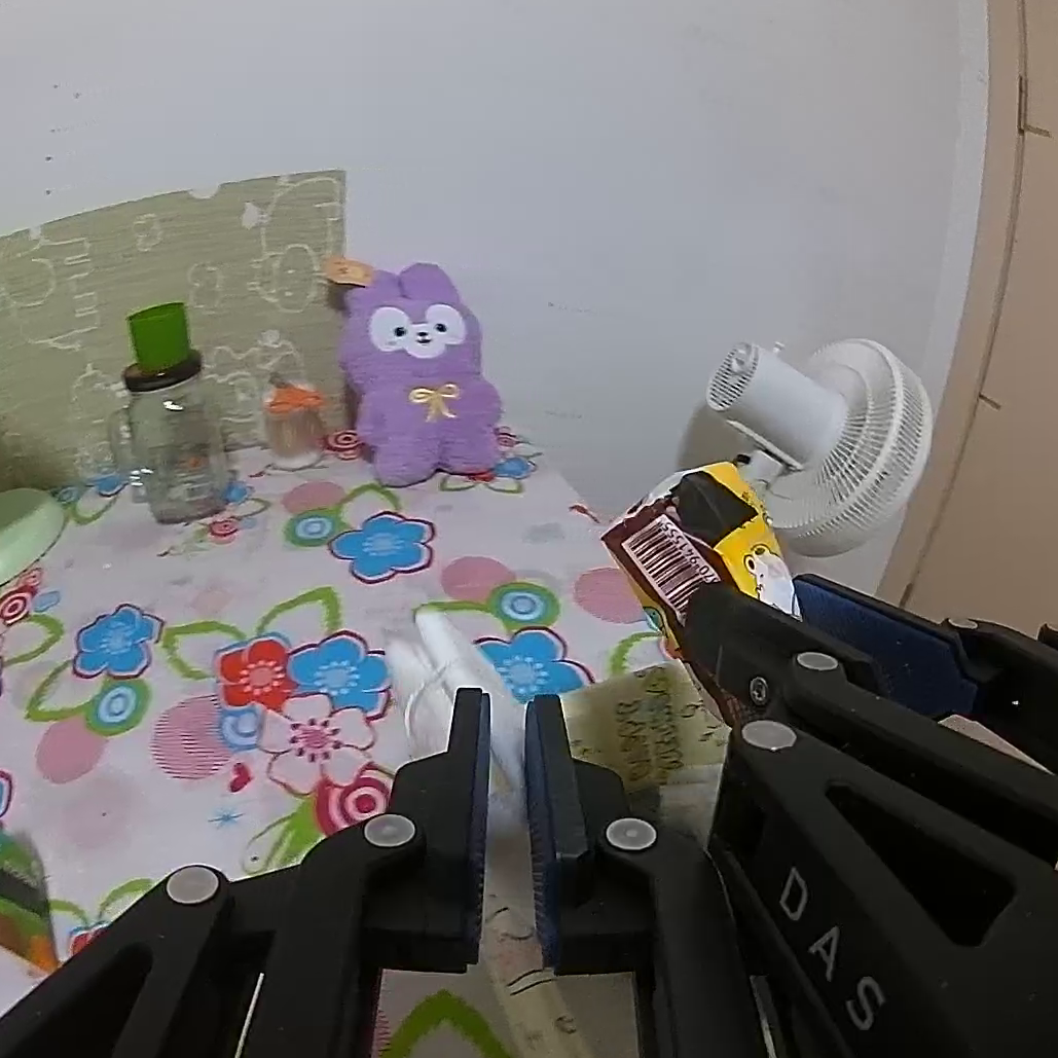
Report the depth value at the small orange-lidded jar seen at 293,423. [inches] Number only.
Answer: 22.3
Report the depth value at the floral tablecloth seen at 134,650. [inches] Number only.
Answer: 15.0
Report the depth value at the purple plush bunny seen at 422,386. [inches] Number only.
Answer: 21.6
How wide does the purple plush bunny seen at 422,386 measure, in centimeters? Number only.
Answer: 12.2
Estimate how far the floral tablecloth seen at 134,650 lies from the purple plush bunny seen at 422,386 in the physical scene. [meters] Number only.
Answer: 0.328
